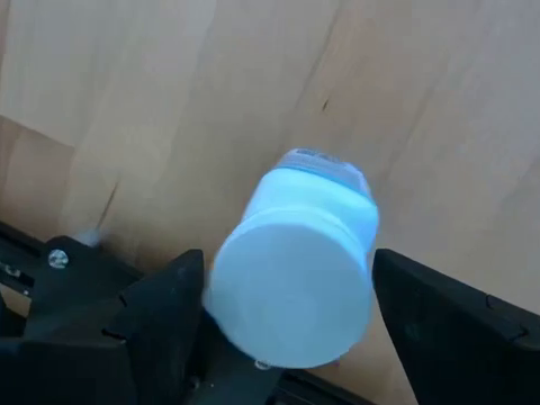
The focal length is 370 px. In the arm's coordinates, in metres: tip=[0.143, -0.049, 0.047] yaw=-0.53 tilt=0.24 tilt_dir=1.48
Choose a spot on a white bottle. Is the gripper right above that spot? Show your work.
White bottle: pixel (288, 297)
Where the gripper would land: (286, 269)
Offset right in the image ≈ 0.001 m
Offset up in the image ≈ 0.000 m
Image right, in the arm's axes = (cos(yaw), sin(yaw)) = (cos(-0.53), sin(-0.53)) = (0.863, -0.506)
Image up, in the arm's axes = (-sin(yaw), cos(yaw)) = (0.506, 0.863)
Move = offset right × image right + offset up × image up = 0.001 × (0.863, -0.506) + 0.000 × (0.506, 0.863) = (0.001, -0.001) m
Target = tip + move = (0.143, -0.049) + (0.001, -0.001) = (0.144, -0.050) m
Length of the move = √(0.001² + (-0.001)²) = 0.001 m
Lined up (within 0.02 m)? 0.001 < 0.02, so yes
